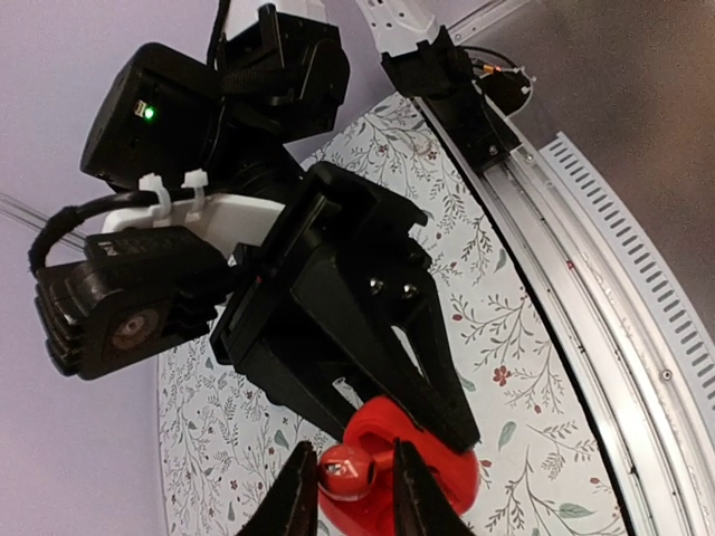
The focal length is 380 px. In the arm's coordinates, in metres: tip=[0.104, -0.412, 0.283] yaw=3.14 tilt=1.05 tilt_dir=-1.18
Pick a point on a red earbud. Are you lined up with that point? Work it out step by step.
Red earbud: at (349, 469)
Going straight down, the gripper lands at: (388, 454)
Error right in the image ~ -0.005 m
Error up in the image ~ -0.005 m
Image right, in the arm's axes = (cos(yaw), sin(yaw)) = (cos(3.14), sin(3.14)) = (-1.000, 0.002)
Image up, in the arm's axes = (-sin(yaw), cos(yaw)) = (-0.002, -1.000)
Move = error right * image right + error up * image up = -0.005 * (-1.000, 0.002) + (-0.005) * (-0.002, -1.000) = (0.005, 0.005) m
Goal = tip + move = (0.104, -0.412) + (0.005, 0.005) = (0.109, -0.407) m
Distance to move = sqrt(0.005**2 + 0.005**2) = 0.007 m
Lined up (within 0.02 m)? 0.007 < 0.02, so yes
